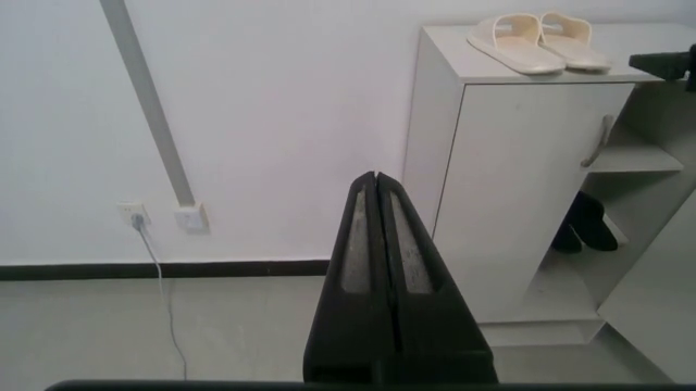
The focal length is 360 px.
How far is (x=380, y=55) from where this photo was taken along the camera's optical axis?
0.656m

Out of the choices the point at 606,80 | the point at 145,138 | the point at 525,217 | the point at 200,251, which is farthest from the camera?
the point at 200,251

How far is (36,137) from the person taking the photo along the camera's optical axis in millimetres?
716

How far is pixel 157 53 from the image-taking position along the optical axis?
0.634 metres

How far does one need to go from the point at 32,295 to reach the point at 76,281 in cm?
10.6

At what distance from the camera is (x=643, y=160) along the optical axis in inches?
24.96

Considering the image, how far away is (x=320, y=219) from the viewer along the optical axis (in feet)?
2.915

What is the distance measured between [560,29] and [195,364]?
981mm

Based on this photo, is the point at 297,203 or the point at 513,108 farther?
the point at 297,203

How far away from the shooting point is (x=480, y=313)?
777mm

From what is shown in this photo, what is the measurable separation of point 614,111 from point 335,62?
447mm

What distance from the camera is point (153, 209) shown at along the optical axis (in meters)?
0.839

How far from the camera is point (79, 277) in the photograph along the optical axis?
38.02 inches

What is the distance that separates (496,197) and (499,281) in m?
0.242

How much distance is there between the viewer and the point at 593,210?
75.8 cm

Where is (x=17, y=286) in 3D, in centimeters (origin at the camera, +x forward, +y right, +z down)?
(96.0, -89.8, 23.8)

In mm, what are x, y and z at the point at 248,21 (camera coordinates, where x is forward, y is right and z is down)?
(610, -169, -310)

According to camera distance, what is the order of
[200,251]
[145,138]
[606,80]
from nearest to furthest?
[606,80] → [145,138] → [200,251]

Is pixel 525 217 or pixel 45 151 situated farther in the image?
pixel 45 151

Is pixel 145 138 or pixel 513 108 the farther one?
pixel 145 138

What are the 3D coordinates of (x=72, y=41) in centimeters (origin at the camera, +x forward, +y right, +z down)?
(61.4, -48.0, -27.8)

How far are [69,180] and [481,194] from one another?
86.0 cm

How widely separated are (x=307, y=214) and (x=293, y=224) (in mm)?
49
